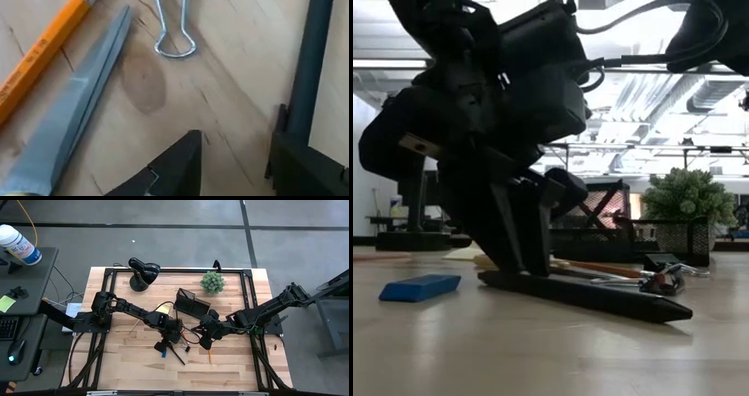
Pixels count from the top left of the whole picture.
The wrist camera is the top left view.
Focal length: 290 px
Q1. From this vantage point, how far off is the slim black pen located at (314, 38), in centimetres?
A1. 11.0 cm

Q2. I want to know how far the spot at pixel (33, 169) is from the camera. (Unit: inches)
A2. 4.1 in

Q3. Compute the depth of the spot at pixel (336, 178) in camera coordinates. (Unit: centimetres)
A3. 6.4 cm

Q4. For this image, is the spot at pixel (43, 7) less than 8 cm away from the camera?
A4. nope

